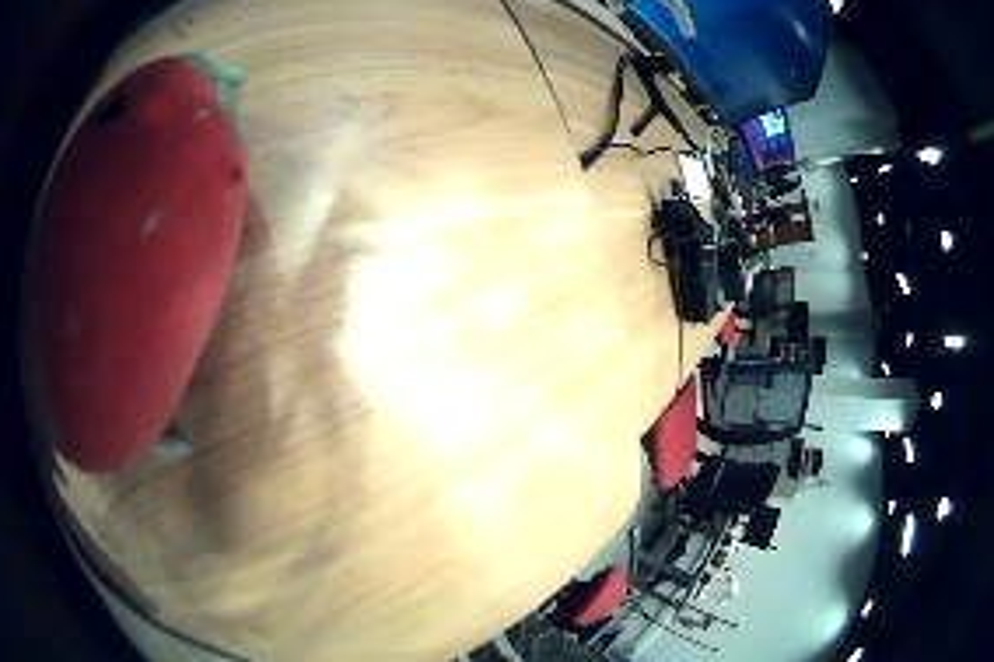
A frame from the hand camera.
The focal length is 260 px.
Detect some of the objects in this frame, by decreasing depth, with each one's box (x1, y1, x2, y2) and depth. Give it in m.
- red chair: [718, 312, 746, 347]; 1.408 m
- red chair: [644, 375, 696, 490]; 0.832 m

